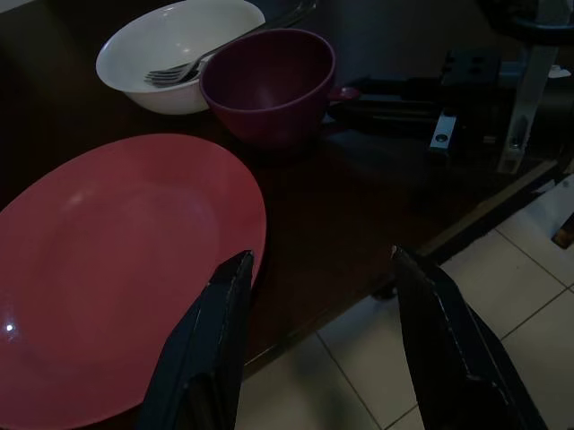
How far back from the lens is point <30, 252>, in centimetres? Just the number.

26.1

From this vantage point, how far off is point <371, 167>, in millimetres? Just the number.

272

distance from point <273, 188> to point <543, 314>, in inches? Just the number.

33.3

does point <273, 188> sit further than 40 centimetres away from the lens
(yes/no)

no

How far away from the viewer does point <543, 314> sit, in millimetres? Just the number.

828

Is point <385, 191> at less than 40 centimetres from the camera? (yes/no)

yes

